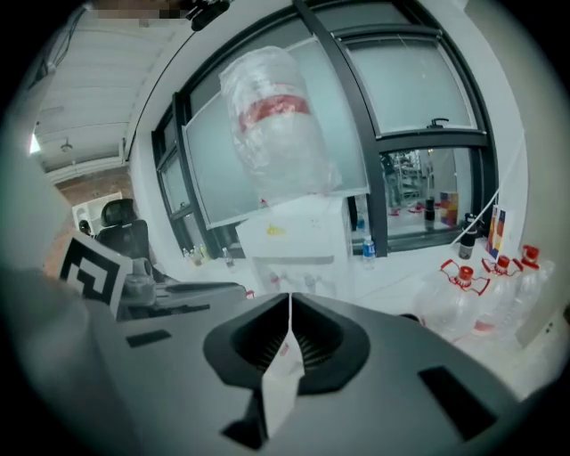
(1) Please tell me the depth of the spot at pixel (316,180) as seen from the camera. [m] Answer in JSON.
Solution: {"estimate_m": 0.327}
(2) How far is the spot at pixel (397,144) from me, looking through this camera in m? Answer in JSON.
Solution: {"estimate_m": 0.523}
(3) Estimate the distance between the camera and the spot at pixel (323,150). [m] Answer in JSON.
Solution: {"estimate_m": 0.318}
